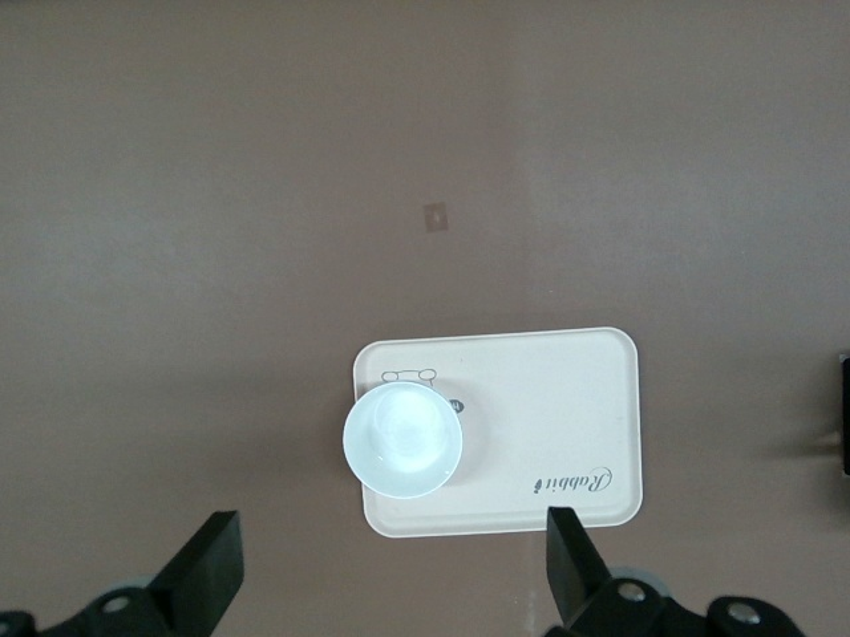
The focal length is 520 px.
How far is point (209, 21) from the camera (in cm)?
54.7
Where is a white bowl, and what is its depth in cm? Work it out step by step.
Position in the image: (403, 438)
Edge pixels: (343, 439), (461, 439)
Size in the image = 461 - 343 = 118 px
Physical size: about 11.9 cm
Distance = focal length * physical size / size in the image = 520 * 11.9 / 118 = 52.4 cm
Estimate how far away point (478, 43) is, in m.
0.540
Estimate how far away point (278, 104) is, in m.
0.550
